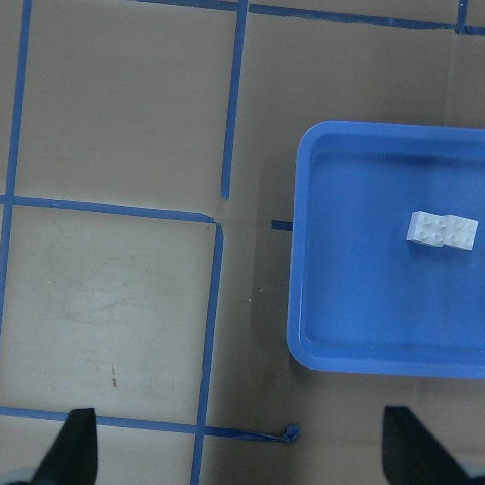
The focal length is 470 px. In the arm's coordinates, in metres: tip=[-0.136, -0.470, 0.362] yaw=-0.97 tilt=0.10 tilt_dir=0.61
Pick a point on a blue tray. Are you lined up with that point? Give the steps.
Blue tray: at (383, 303)
Going straight down, the gripper lands at: (217, 292)
Offset right in the image: about 0.186 m
Offset up in the image: about -0.015 m
Image right, in the arm's axes = (cos(yaw), sin(yaw)) = (cos(-0.97), sin(-0.97)) = (0.565, -0.825)
Image up, in the arm's axes = (-sin(yaw), cos(yaw)) = (0.825, 0.565)
Move = offset right * image right + offset up * image up = 0.186 * (0.565, -0.825) + (-0.015) * (0.825, 0.565) = (0.093, -0.162) m
Goal = tip + move = (-0.136, -0.470) + (0.093, -0.162) = (-0.043, -0.632) m
Distance to move = sqrt(0.093^2 + (-0.162)^2) = 0.187 m
Lined up (within 0.02 m)? 0.187 >= 0.02, so no
